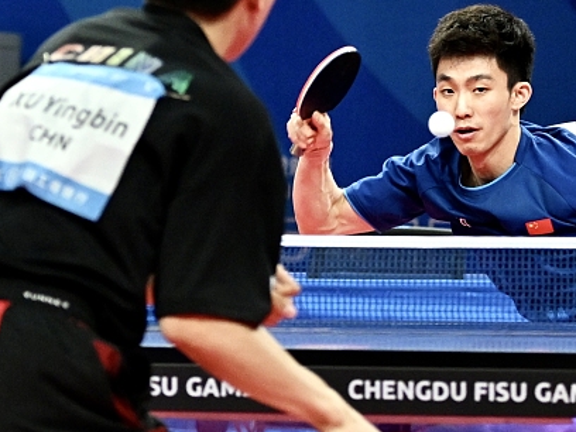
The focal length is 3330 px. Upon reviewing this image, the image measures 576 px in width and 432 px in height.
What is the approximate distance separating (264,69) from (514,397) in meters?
16.3

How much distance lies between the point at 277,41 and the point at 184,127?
17646 mm

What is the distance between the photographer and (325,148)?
333 inches

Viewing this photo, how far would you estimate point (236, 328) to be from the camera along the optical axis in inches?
166

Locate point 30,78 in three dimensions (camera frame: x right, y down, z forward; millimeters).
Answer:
(-348, -186, 4505)

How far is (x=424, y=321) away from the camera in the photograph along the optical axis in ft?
26.7

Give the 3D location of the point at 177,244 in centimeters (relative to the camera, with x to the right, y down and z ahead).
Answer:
(-14, 4, 423)

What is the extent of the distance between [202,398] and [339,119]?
15.8 meters

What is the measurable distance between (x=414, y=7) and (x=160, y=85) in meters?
17.4

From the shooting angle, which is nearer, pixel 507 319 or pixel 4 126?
pixel 4 126

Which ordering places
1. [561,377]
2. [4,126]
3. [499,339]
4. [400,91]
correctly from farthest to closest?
[400,91] > [499,339] > [561,377] > [4,126]

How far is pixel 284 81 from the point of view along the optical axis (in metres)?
22.0

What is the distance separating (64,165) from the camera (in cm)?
425

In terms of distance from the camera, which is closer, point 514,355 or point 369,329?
point 514,355

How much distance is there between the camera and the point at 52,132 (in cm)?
431

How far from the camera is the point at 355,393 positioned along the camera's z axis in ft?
19.0

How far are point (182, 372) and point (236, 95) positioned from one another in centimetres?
163

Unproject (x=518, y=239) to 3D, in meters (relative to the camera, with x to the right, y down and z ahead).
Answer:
(0.51, 0.05, 7.42)

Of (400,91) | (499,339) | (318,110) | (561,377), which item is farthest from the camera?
(400,91)

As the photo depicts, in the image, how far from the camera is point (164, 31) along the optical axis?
14.7 ft

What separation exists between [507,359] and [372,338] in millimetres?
984

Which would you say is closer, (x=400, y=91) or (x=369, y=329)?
(x=369, y=329)

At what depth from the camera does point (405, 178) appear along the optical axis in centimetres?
916
